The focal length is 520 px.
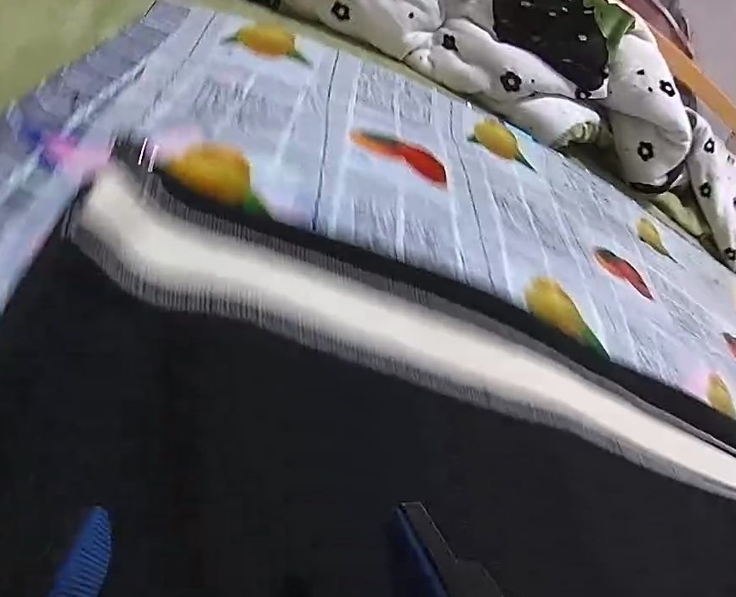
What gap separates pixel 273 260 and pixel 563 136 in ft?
1.62

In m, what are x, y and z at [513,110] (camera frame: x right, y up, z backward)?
(0.191, 0.236, -0.614)

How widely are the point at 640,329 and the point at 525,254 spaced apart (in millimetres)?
130

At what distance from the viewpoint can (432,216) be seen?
0.36 metres

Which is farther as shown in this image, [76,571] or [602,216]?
[602,216]

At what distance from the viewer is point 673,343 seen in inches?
16.95

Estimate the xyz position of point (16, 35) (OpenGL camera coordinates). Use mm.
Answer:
(-268, 235, -323)

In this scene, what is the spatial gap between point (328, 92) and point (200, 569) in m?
0.40

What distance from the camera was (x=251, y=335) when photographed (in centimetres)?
20.5

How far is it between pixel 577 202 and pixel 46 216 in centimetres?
49.4

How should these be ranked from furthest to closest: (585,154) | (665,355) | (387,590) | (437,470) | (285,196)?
1. (585,154)
2. (665,355)
3. (285,196)
4. (437,470)
5. (387,590)

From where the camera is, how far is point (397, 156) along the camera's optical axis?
1.299ft

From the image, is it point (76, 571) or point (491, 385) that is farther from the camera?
point (491, 385)

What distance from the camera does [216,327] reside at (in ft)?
0.66

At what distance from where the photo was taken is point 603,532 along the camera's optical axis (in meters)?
0.23

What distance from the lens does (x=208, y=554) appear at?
0.14 meters

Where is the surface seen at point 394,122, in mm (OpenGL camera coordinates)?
(29, 155, -446)

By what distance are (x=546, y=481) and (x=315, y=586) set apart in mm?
131

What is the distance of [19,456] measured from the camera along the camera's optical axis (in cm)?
13.4

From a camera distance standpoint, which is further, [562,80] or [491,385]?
[562,80]

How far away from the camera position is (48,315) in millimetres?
171

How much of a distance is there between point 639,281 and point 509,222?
0.587ft

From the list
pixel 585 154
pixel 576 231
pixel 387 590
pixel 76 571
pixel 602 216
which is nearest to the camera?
pixel 76 571
